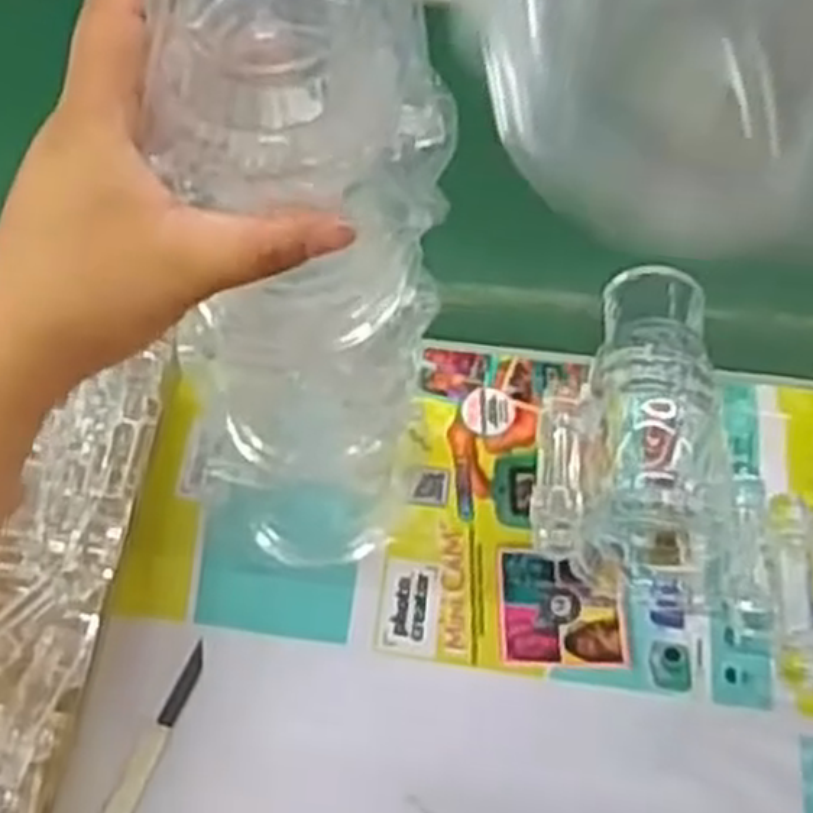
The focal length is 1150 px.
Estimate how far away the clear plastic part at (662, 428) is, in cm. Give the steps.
Edge pixels: (648, 266), (739, 634)
Real size ≈ 19.2 cm
Size in pixels = √((739 − 648)² + (634 − 266)²) = 379 px
Distance = focal length × real size ÷ size in pixels = 1150 × 19.2 ÷ 379 = 58.3 cm
